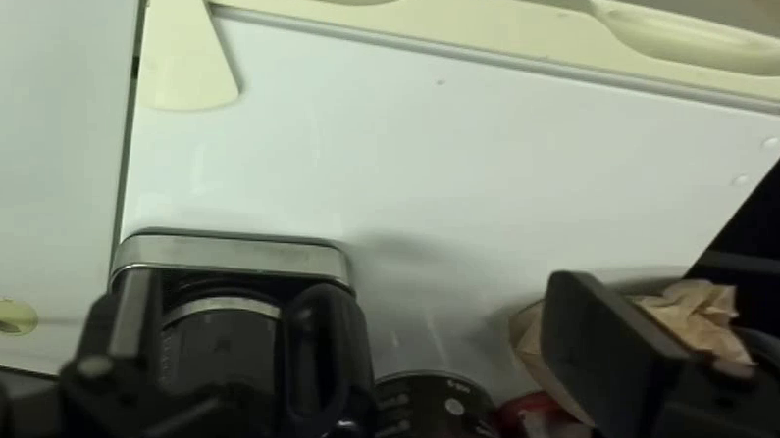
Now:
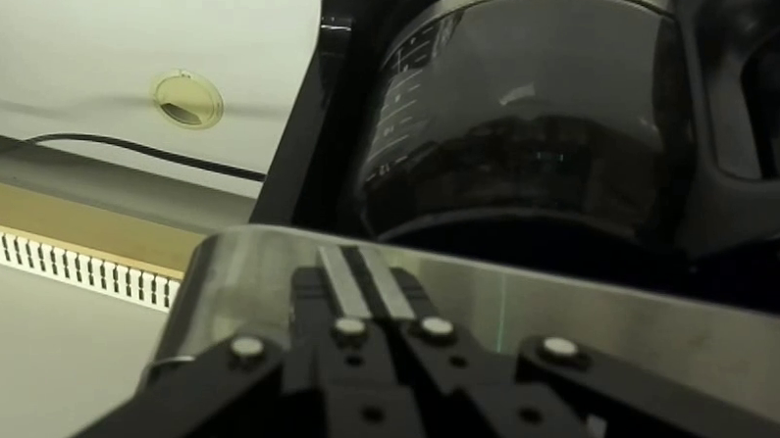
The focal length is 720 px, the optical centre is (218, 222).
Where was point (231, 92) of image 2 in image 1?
[43, 310]
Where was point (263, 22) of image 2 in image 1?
[68, 265]
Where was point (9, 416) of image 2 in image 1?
out of view
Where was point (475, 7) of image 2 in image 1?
[192, 315]
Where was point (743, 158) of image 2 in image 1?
[302, 401]
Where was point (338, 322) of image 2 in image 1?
on the gripper
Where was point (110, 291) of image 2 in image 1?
out of view
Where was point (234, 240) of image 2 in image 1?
out of view
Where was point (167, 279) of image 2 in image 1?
out of view
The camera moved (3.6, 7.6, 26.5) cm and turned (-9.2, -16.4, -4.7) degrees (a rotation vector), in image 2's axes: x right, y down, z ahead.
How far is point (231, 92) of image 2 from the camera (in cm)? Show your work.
In image 1: (43, 310)
Lens distortion: small
Without the rotation = (43, 310) rotated by (9.2, 16.4, 4.7) degrees = (251, 187)
Shift in y = 187 − 92 = 95 px
Pixels from centre = 187 − 222 = -35 px
Depth = (focal length × move down − pixels from centre × move ahead) / shift = (720 × 7.6 − (-35) × 26.5) / 95 = (5472 − (-927.5)) / 95 = 6399.5 / 95 = 67.4 cm
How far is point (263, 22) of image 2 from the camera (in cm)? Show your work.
In image 1: (68, 265)
Lens distortion: small
Without the rotation = (68, 265) rotated by (9.2, 16.4, 4.7) degrees = (278, 145)
Shift in y = 145 − 22 = 123 px
Pixels from centre = 145 − 222 = -77 px
Depth = (focal length × move down − pixels from centre × move ahead) / shift = (720 × 7.6 − (-77) × 26.5) / 123 = (5472 − (-2040.5)) / 123 = 7512.5 / 123 = 61.1 cm
